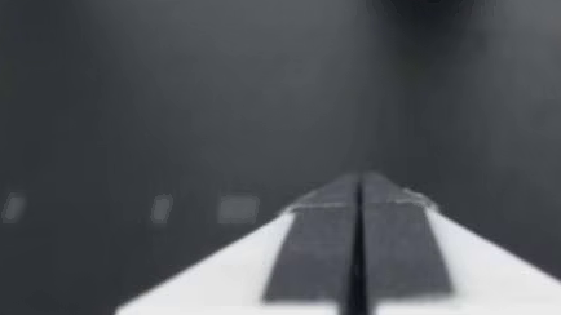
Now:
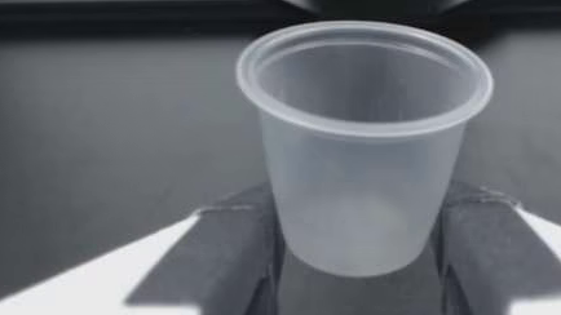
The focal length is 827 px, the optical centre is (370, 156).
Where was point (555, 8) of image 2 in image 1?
out of view
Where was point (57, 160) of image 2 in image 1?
[163, 62]
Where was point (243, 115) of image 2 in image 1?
[313, 19]
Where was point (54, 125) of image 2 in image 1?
[155, 28]
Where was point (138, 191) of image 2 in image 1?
[235, 91]
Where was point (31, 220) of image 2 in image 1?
[152, 116]
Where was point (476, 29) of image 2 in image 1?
out of view
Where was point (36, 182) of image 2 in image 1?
[150, 82]
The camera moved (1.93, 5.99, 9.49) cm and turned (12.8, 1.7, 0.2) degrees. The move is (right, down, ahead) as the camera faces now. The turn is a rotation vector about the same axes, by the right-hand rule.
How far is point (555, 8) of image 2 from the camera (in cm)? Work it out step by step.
Same point in image 1: out of view, so can't triangulate
Depth ≈ 60.3 cm
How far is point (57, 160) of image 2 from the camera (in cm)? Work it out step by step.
Same point in image 1: (163, 62)
Lens distortion: small
Corrected for the turn = (163, 62) rotated by (-12.8, -1.7, -0.2) degrees = (137, 248)
Parallax in y = 248 - 160 = 88 px
Pixels from centre = 248 - 156 = 92 px
Depth = (focal length * move down - pixels from centre * move ahead) / parallax = (827 * 5.99 - 92 * 9.49) / 88 = (4953.73 - 873.08) / 88 = 4080.65 / 88 = 46.4 cm
